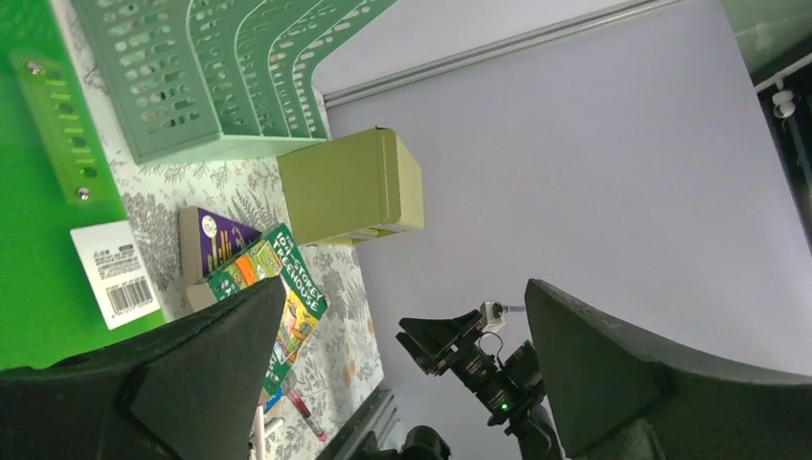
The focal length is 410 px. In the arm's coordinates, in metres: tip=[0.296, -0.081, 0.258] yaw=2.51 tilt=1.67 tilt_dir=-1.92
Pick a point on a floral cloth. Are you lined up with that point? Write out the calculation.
Floral cloth: at (235, 187)
Going straight down, the gripper lands: left of the picture
Error right in the picture ≈ 0.064 m
Error up in the picture ≈ 0.364 m
Picture right, in the arm's axes = (cos(yaw), sin(yaw)) = (cos(2.51), sin(2.51)) = (-0.807, 0.590)
Picture up, in the arm's axes = (-sin(yaw), cos(yaw)) = (-0.590, -0.807)
Move = error right × picture right + error up × picture up = 0.064 × (-0.807, 0.590) + 0.364 × (-0.590, -0.807) = (-0.266, -0.256) m
Goal = tip + move = (0.296, -0.081) + (-0.266, -0.256) = (0.030, -0.337) m
Length of the move = √((-0.266)² + (-0.256)²) = 0.369 m
Lined up (within 0.02 m)? 0.369 ≥ 0.02, so no
